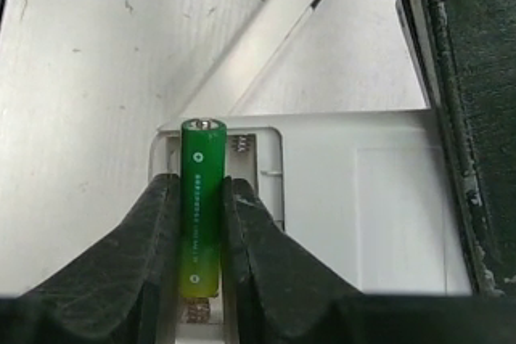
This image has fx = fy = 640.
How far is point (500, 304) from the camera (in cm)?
3.4
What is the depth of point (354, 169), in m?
0.14
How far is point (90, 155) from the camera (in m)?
0.34
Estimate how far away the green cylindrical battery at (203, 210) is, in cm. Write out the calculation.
Real size ~ 4.0 cm
Endpoints: (203, 119), (203, 296)
Apparent size = 296 - 119 = 177 px
Depth = focal length * real size / apparent size = 640 * 4.0 / 177 = 14.5 cm
